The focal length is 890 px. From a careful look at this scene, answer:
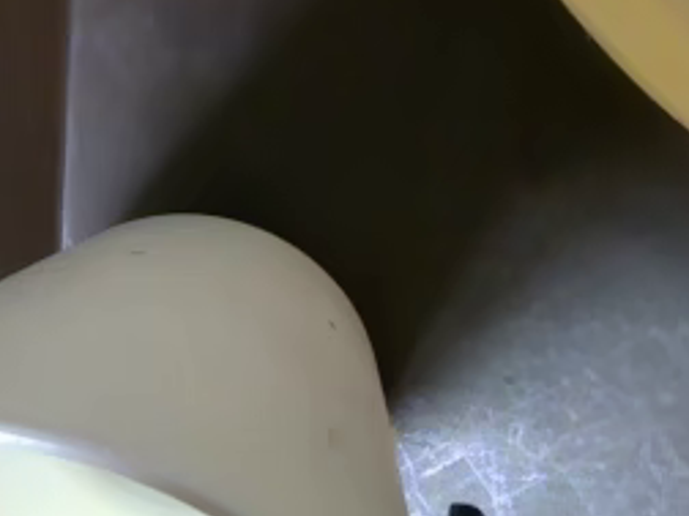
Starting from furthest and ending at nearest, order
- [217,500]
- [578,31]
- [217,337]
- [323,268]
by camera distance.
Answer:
1. [323,268]
2. [578,31]
3. [217,337]
4. [217,500]

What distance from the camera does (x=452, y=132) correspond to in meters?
0.129

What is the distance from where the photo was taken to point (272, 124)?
0.138 meters

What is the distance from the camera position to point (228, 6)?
0.135 meters

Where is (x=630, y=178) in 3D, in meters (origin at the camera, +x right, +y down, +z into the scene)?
(0.040, -0.011, 0.123)

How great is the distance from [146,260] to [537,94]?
0.191 feet

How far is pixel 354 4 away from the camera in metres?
0.129

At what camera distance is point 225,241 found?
13.2 cm

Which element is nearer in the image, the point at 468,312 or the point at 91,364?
the point at 91,364

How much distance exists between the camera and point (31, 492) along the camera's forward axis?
130mm

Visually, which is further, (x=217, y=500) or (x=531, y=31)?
(x=531, y=31)

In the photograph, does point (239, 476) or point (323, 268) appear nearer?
point (239, 476)

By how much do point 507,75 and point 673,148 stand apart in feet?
0.083

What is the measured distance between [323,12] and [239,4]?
1.3 cm

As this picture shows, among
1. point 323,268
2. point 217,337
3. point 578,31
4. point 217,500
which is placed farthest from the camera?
point 323,268

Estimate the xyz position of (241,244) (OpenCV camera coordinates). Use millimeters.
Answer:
(-15, -2, 133)

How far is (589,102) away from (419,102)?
24 mm

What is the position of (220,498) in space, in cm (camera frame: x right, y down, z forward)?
(-0.9, 1.8, 6.9)

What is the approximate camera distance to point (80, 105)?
0.485ft

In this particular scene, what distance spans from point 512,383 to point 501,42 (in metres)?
0.052

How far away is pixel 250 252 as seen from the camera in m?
0.130

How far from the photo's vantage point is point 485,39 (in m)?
0.124

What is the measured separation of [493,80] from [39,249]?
84 mm
